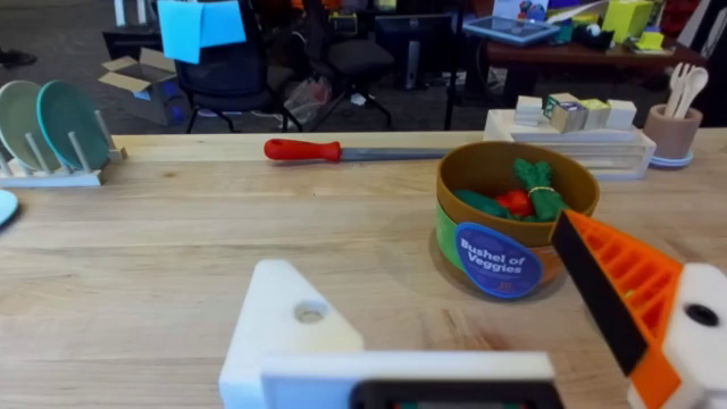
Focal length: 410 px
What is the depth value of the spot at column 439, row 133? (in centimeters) Around 66.4 centimeters.
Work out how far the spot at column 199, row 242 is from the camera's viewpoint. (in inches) Around 17.7 inches.
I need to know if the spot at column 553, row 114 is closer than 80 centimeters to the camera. Yes.
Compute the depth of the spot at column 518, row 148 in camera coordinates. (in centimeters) Around 42.0 centimeters.
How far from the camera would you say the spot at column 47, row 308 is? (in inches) Around 14.9 inches.
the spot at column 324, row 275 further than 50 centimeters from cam No.
